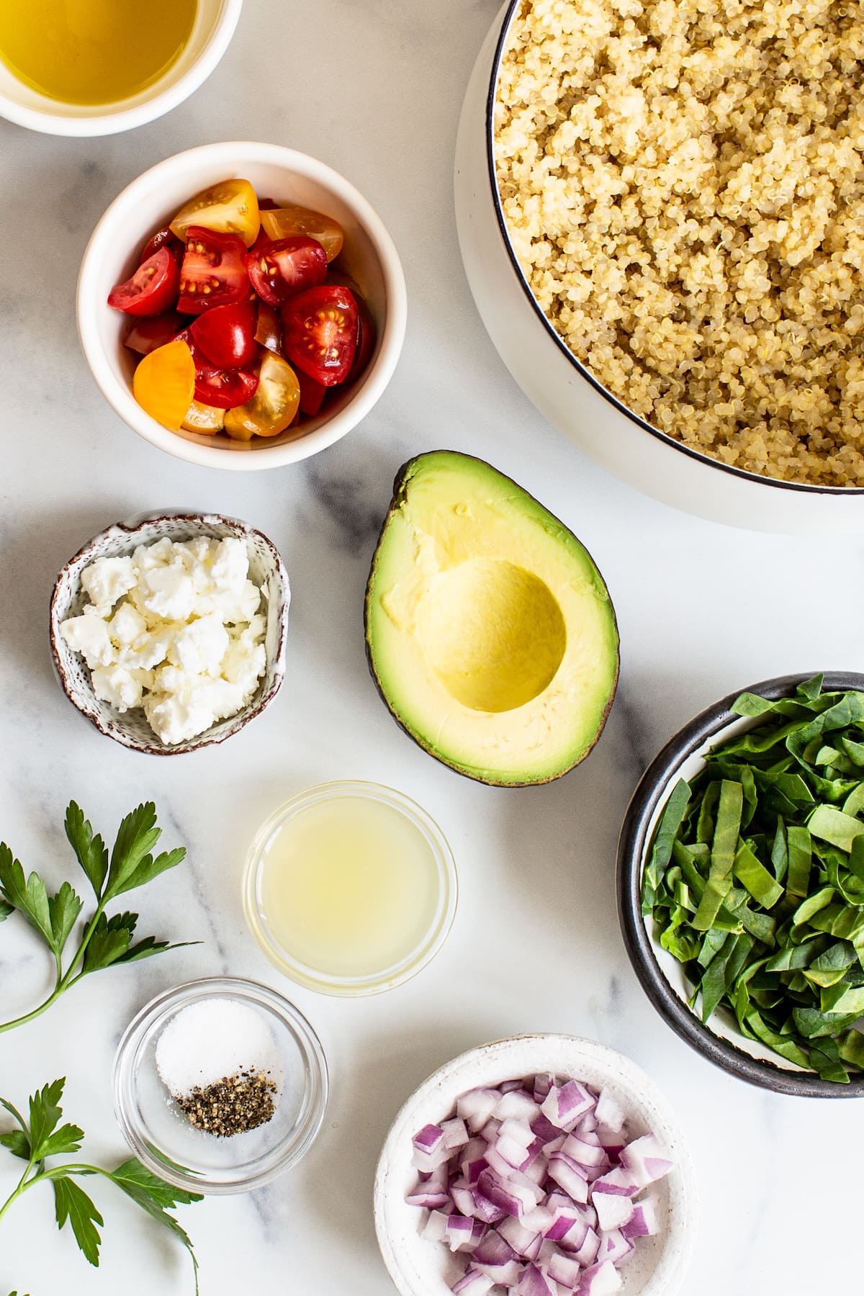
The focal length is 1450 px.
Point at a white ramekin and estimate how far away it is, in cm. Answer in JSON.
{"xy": [272, 184], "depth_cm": 43.9}
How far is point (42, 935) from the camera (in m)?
0.48
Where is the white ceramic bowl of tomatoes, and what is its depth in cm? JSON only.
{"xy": [241, 306], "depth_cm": 43.4}
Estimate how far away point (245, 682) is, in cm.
46.0
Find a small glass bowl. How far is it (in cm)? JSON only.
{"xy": [384, 972], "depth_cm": 50.4}
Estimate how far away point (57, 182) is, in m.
0.47
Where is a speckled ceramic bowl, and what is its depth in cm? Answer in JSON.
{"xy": [126, 543], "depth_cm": 46.7}
